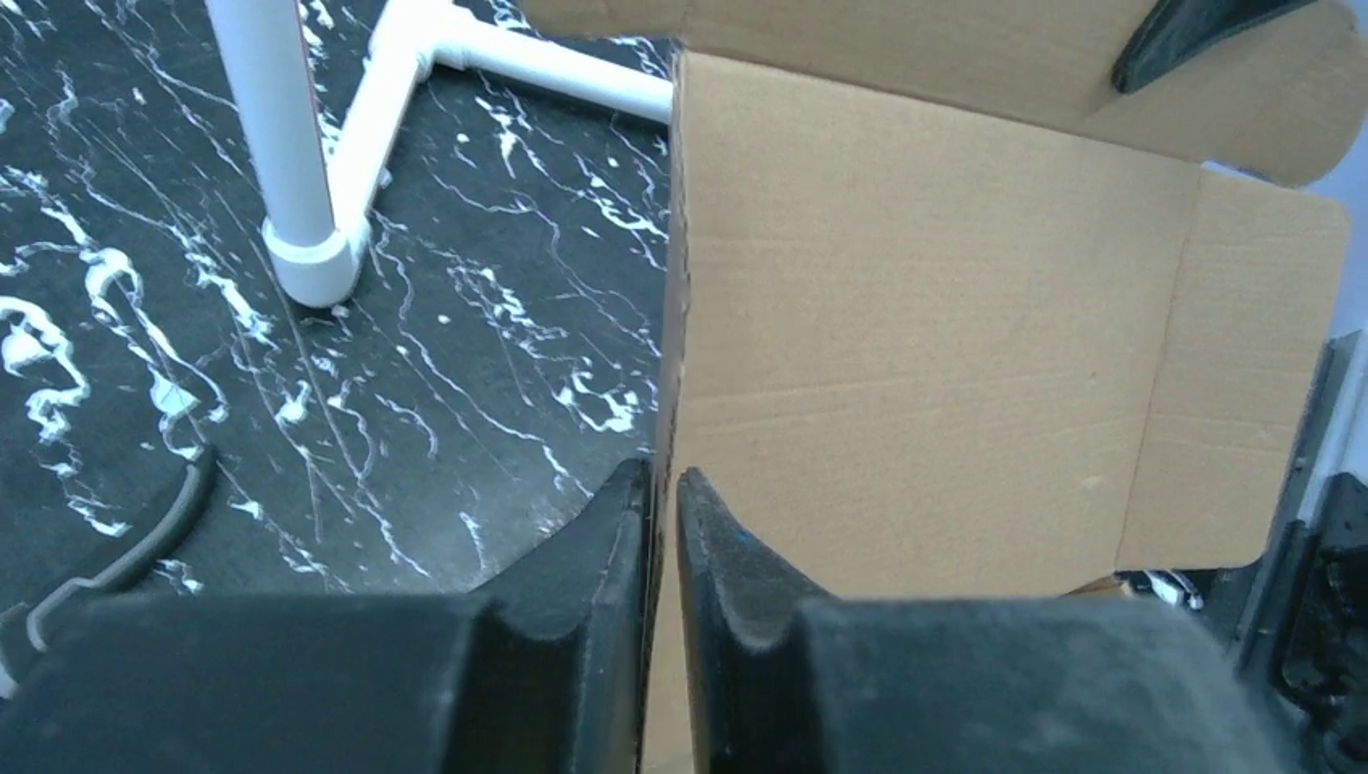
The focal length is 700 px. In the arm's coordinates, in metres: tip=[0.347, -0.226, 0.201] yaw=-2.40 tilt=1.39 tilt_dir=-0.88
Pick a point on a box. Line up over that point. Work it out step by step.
Box: pixel (999, 307)
Where the gripper would land: (548, 630)
Gap right in the image ≈ 0.122 m
Gap up in the image ≈ 0.083 m
Image right, in the arm's axes = (cos(yaw), sin(yaw)) = (cos(-2.40), sin(-2.40)) = (-0.737, -0.675)
Image up, in the arm's axes = (-sin(yaw), cos(yaw)) = (0.675, -0.737)
Move = gap right * image right + gap up * image up = 0.122 * (-0.737, -0.675) + 0.083 * (0.675, -0.737) = (-0.034, -0.144) m
New position = tip + move = (0.347, -0.226) + (-0.034, -0.144) = (0.313, -0.370) m
Distance to move = sqrt((-0.034)^2 + (-0.144)^2) = 0.148 m
Lined up to begin with (within 0.02 m)? 0.148 >= 0.02, so no
